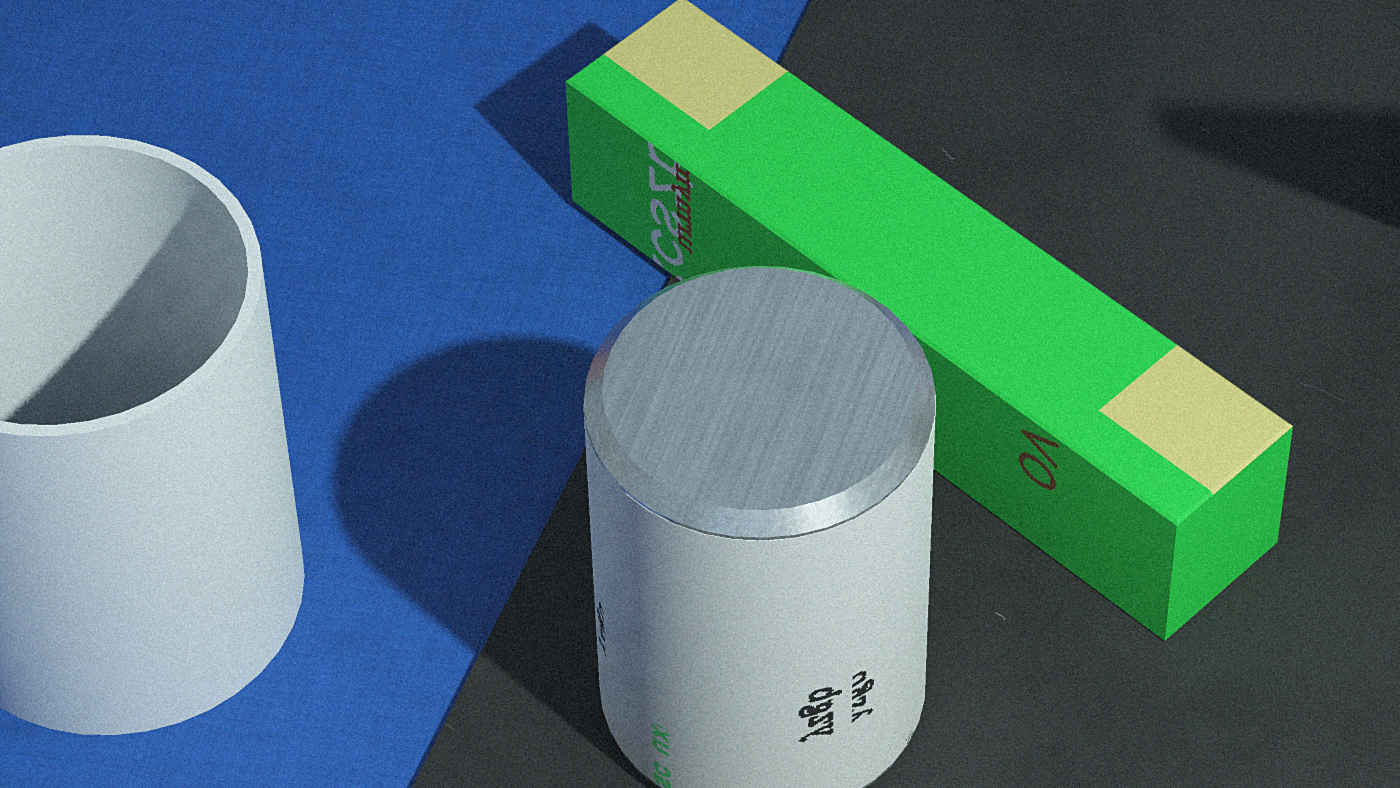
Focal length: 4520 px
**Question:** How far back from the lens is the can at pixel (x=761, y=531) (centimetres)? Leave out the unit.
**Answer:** 92.7

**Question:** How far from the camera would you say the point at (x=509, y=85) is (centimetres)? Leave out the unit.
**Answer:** 115.9

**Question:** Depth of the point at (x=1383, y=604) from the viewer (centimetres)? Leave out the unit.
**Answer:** 104.5

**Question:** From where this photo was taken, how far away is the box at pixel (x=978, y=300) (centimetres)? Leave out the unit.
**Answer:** 104.7

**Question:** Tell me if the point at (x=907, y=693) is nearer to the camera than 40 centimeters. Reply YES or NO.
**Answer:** NO

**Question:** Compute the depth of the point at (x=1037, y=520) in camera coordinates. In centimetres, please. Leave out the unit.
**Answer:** 105.0

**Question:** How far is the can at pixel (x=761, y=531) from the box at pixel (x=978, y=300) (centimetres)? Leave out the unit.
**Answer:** 14.0

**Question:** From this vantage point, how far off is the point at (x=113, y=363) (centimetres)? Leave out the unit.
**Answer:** 105.9

